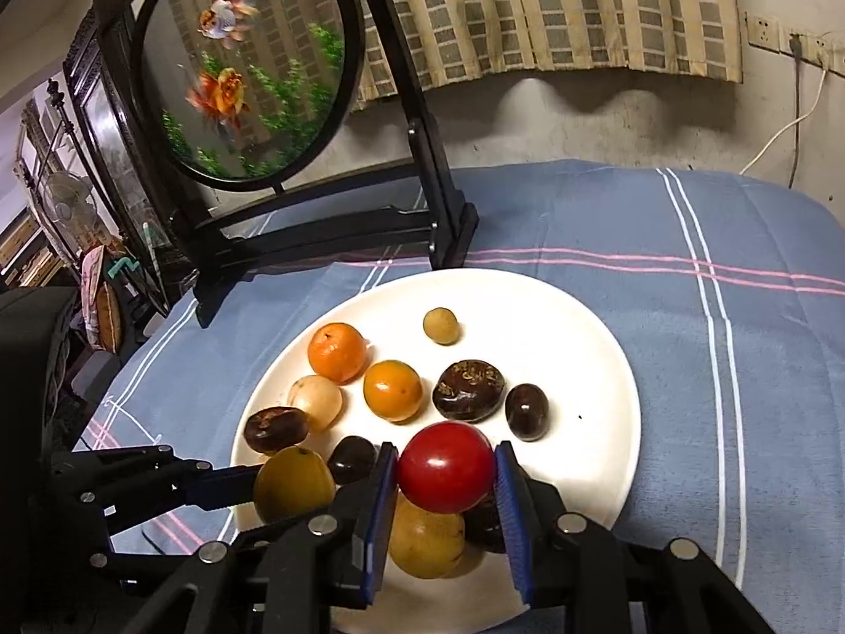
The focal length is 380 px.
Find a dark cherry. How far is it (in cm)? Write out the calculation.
Pixel: (527, 406)
Opposite edges: (524, 383), (530, 441)
Apparent span = sqrt((530 - 524)^2 + (441 - 383)^2) = 58 px
True span ≈ 3.2 cm
Depth = focal length * true span / apparent span = 380 * 3.2 / 58 = 21.0 cm
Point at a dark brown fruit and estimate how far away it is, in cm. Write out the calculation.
Pixel: (469, 389)
Opposite edges: (440, 377), (497, 405)
Apparent span = sqrt((497 - 440)^2 + (405 - 377)^2) = 64 px
True span ≈ 3.9 cm
Depth = focal length * true span / apparent span = 380 * 3.9 / 64 = 23.2 cm
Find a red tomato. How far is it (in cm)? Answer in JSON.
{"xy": [448, 461], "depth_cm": 10.9}
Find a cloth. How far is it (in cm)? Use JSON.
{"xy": [749, 317], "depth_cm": 20.2}
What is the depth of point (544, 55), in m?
0.572
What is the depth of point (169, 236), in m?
1.191
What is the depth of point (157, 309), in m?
1.571
